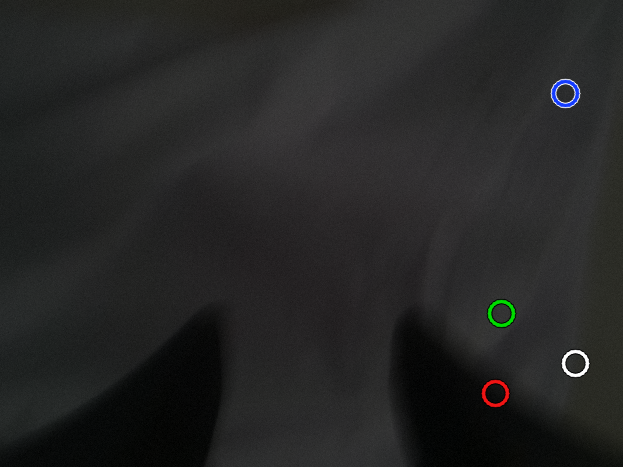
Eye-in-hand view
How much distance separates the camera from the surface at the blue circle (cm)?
16.1 cm
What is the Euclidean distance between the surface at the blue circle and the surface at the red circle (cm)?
11.9 cm
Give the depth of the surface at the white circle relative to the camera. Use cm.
16.8 cm
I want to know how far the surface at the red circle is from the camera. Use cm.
8.1 cm
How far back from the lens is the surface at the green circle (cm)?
16.3 cm
